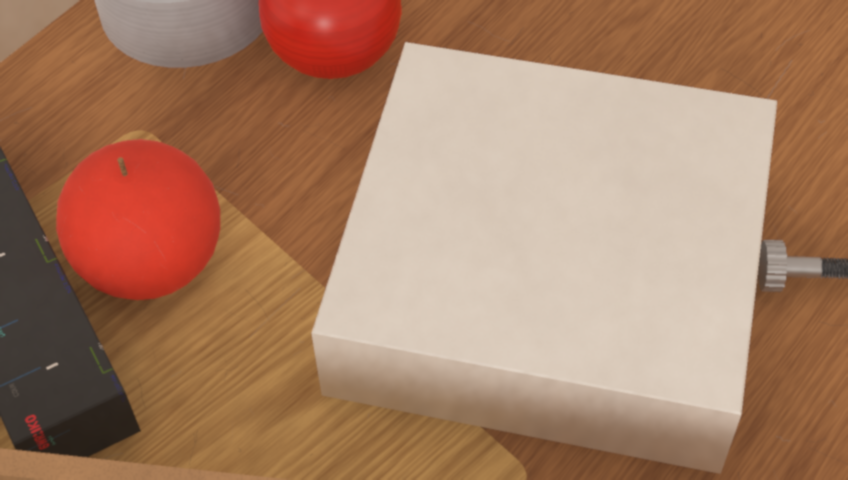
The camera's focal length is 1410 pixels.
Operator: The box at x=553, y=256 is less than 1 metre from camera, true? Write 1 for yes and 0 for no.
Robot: 1
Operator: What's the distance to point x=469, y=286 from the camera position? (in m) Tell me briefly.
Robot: Maybe 0.595 metres.
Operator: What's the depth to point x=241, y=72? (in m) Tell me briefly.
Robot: Around 0.742 metres.
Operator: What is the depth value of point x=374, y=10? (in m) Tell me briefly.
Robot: About 0.694 metres from the camera.
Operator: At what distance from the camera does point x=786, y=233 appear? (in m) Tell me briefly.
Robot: Roughly 0.675 metres from the viewpoint.
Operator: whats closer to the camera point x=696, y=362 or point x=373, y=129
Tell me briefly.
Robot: point x=696, y=362
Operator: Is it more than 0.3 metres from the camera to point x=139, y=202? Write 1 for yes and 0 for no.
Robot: 1
